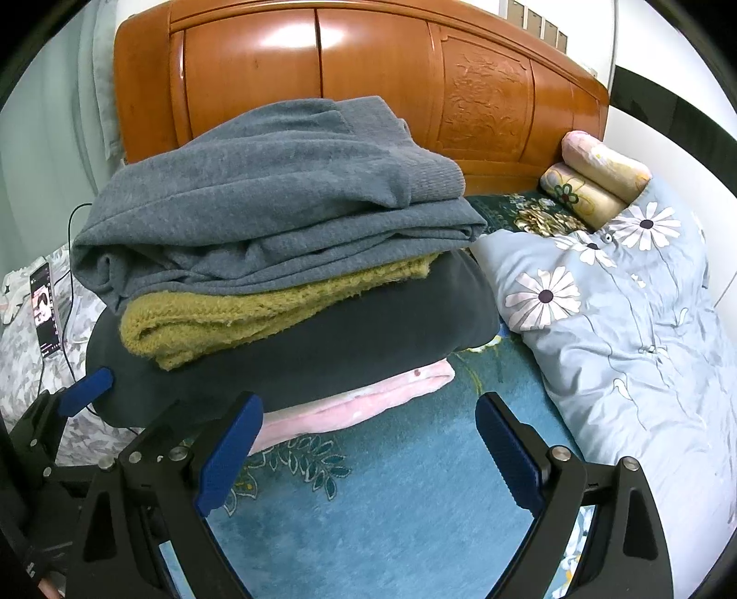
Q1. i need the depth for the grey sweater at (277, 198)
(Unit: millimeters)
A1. 122 millimeters.

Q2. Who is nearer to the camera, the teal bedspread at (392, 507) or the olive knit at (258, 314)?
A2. The olive knit.

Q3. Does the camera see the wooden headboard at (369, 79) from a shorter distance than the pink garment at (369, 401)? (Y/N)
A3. N.

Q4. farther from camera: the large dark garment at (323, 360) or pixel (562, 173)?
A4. Pixel (562, 173).

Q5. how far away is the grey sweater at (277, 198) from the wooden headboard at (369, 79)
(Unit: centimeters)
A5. 53.5 centimeters.

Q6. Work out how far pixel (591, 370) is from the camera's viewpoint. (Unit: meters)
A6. 0.321 meters.

